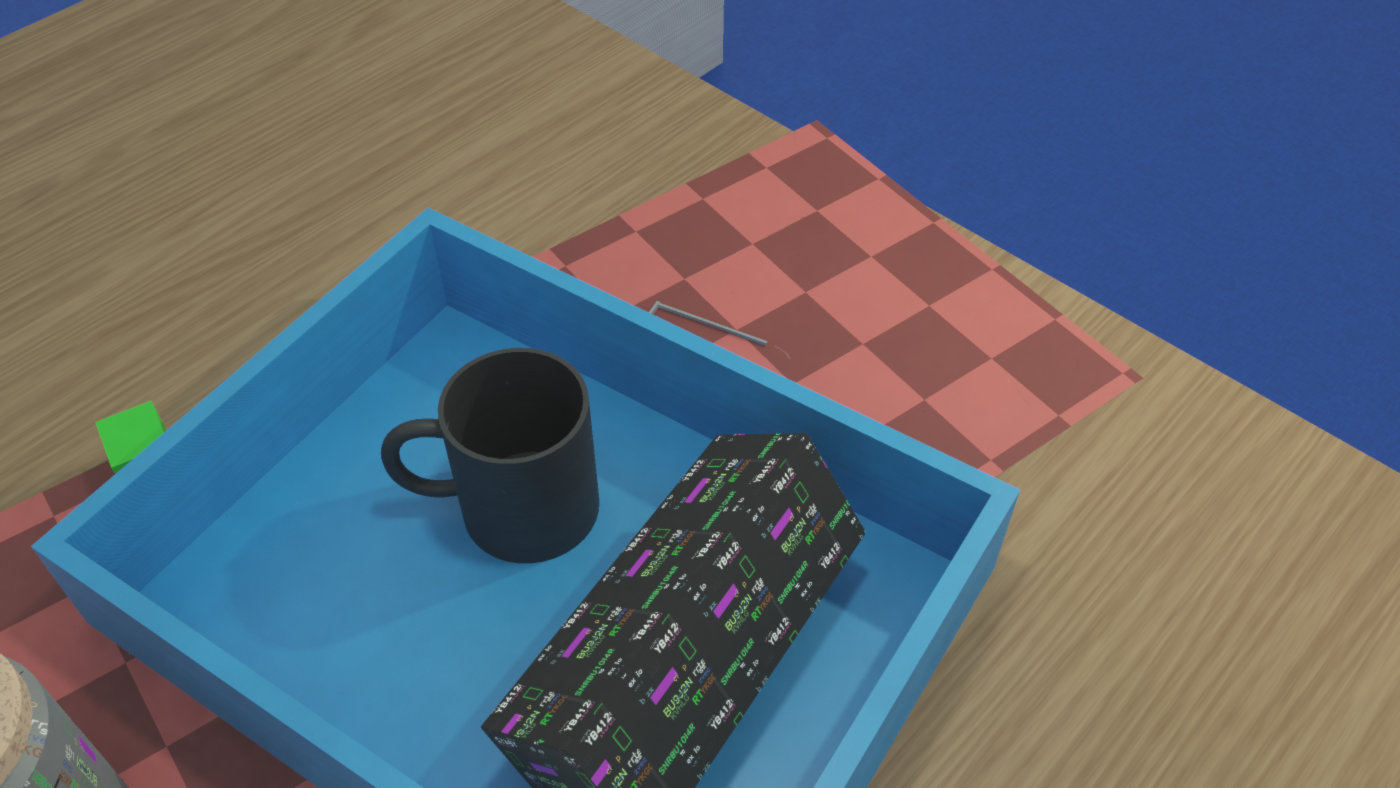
> From the hex key near (707, 323), how far is the mug near (512, 424)?
16.2 cm
> Which one is less deep in the scene, the spot at pixel (736, 207) or the box near (683, 623)?
the box near (683, 623)
> For this image, determine the depth of the mug near (512, 424).
73.1 cm
> Estimate the distance from the camera to the hex key near (707, 323).
82.7 cm
> What distance separates the spot at pixel (234, 639) from the camera?
67.7 cm
> Using depth, how far is the spot at pixel (527, 434) from the spot at pixel (793, 339)?
19.0 cm
